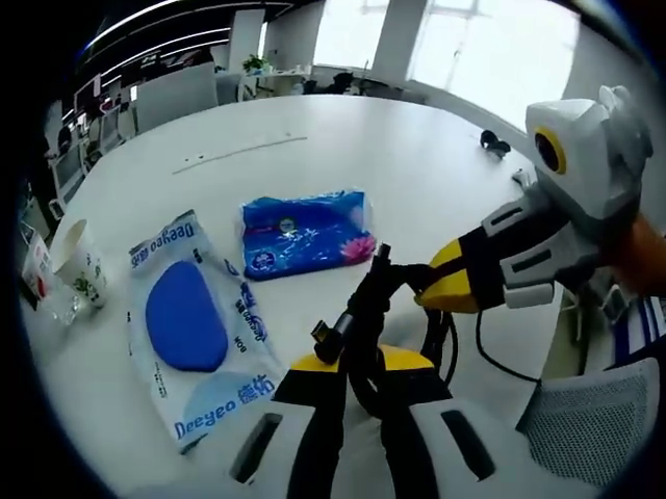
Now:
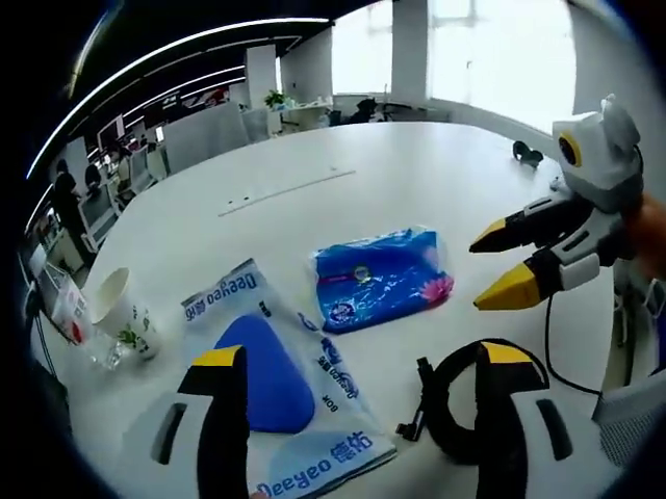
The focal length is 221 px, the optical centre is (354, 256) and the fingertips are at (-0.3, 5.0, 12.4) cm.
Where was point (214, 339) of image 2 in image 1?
[152, 283]
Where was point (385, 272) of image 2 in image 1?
[309, 227]
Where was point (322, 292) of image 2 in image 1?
[248, 242]
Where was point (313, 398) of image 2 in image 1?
[227, 339]
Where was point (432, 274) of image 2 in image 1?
[355, 233]
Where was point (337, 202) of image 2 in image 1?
[284, 164]
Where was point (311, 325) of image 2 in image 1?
[234, 271]
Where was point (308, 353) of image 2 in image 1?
[228, 297]
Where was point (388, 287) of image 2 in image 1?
[310, 241]
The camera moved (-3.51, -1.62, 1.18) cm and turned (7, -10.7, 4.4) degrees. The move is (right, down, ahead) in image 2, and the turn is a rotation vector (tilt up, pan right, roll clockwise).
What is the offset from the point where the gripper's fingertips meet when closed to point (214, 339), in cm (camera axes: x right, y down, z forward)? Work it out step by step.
Match in image 1: (152, 283)
Lens distortion: too large to triangulate
Estimated depth ≈ 16.1 cm
Right of the camera ≈ -12.7 cm
Down from the camera ≈ 7.6 cm
From the fingertips = (right, down, depth) − fingertips = (-12.7, 7.6, 16.1) − (-0.3, 5.0, 12.4) = (-12.4, 2.6, 3.7) cm
Would the fingertips close on that exact spot? no
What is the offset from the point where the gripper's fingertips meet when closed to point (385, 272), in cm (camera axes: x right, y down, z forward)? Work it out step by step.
Match in image 1: (309, 227)
Lens distortion: small
With the camera's turn undone = (309, 227) rotated by (-7, 10.7, -4.4) degrees = (350, 256)
Disparity in x = 350 − 385 = -35 px
Pixels from centre = 350 − 354 = -4 px
Depth = (focal length × move right − pixels from centre × move ahead) / disparity = (221 × (-3.51) − (-4) × 1.18) / (-35) = (-775.71 − (-4.72)) / (-35) = -770.99 / (-35) = 22.0 cm
Right of the camera = (x − centre x) × depth / focal length = (385 − 354) × 22.0 / 221 = 3.1 cm
Down from the camera = (y − centre y) × depth / focal length = (272 − 256) × 22.0 / 221 = 1.6 cm
From the fingertips = (right, down, depth) − fingertips = (3.1, 1.6, 22.0) − (-0.3, 5.0, 12.4) = (3.4, -3.4, 9.6) cm
Would the fingertips close on that exact spot? no
